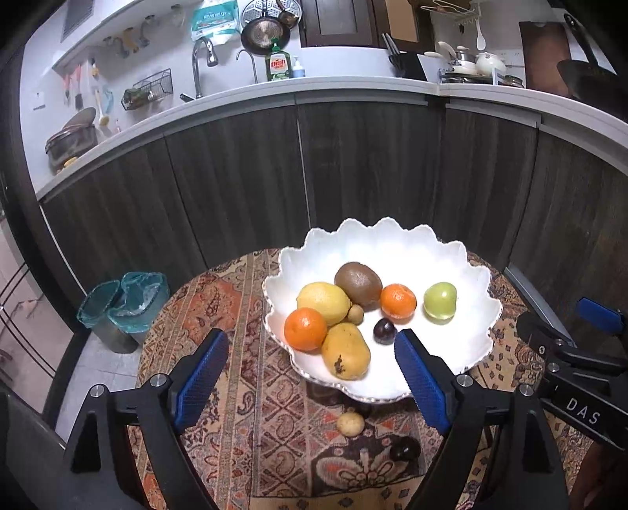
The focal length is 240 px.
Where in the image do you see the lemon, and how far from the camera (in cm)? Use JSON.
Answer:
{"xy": [324, 302], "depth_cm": 27.0}

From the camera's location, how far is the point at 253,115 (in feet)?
1.84

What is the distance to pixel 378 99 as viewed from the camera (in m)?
0.55

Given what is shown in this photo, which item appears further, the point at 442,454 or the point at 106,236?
the point at 106,236

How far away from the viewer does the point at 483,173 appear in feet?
1.52

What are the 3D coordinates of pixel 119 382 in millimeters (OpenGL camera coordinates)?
(-842, -509, -720)

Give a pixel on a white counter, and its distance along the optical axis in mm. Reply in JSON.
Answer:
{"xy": [353, 84], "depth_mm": 508}

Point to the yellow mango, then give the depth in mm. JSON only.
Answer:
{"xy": [346, 351], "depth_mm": 221}

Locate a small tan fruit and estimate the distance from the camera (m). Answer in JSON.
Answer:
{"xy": [355, 313], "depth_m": 0.288}

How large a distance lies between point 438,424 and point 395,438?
178 millimetres

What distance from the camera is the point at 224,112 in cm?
54.3

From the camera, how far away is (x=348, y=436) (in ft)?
0.60

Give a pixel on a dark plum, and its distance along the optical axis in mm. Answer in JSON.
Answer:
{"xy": [384, 331], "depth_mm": 257}

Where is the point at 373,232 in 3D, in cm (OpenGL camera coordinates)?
(10.0, 5.5, -37.6)

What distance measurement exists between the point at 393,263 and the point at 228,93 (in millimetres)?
589

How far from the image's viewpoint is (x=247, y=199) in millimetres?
716

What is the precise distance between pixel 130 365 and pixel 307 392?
102.6 centimetres

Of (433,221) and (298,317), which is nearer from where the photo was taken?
(298,317)

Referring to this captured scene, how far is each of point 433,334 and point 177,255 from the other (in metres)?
0.86

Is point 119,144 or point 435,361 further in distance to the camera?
point 119,144

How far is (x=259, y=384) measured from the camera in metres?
0.25

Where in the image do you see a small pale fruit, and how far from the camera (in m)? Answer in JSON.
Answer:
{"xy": [350, 423], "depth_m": 0.186}

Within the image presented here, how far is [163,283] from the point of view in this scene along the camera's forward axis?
0.82 m
